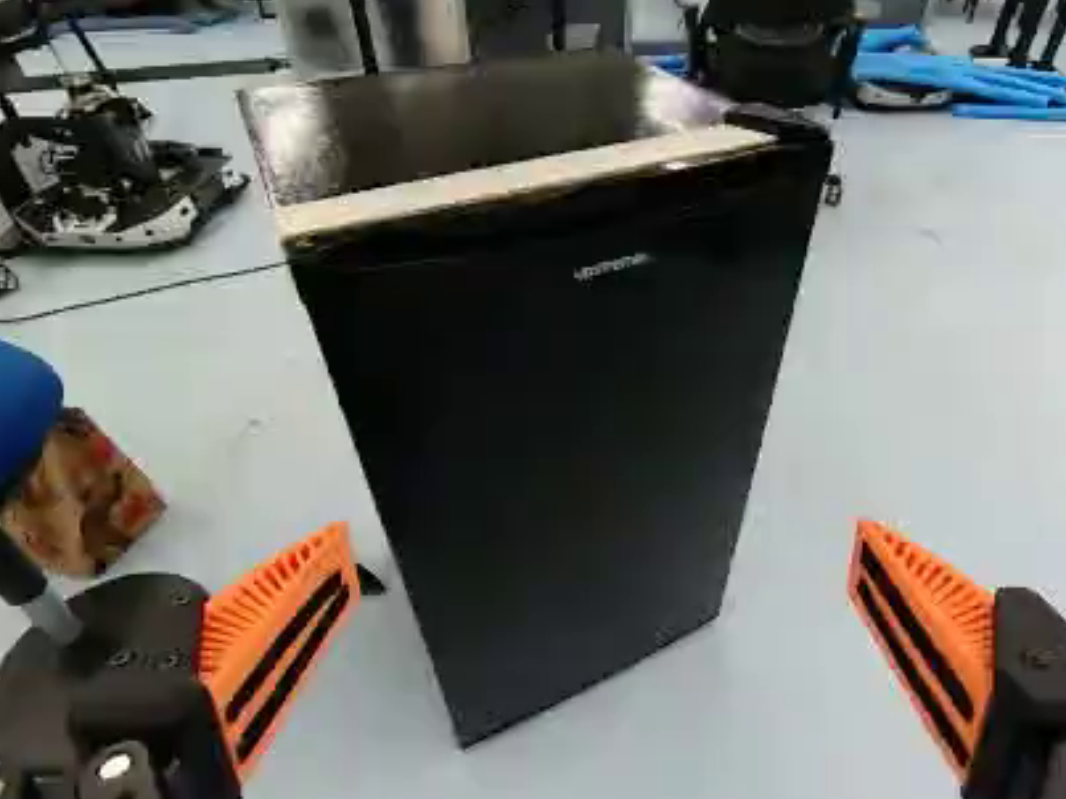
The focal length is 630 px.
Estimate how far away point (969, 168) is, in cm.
259.4
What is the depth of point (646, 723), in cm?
93.7
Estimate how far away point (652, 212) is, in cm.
49.9
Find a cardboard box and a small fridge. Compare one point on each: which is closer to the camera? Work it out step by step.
Cardboard box: pixel (80, 496), depth ≈ 105.0 cm
Small fridge: pixel (556, 377), depth ≈ 54.8 cm
Comparison: 54.8 < 105.0
Answer: small fridge
